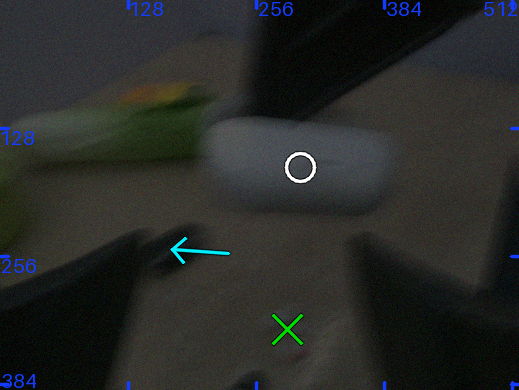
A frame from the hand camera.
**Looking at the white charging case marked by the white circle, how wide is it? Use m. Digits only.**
0.029

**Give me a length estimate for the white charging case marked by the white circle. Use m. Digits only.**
0.060

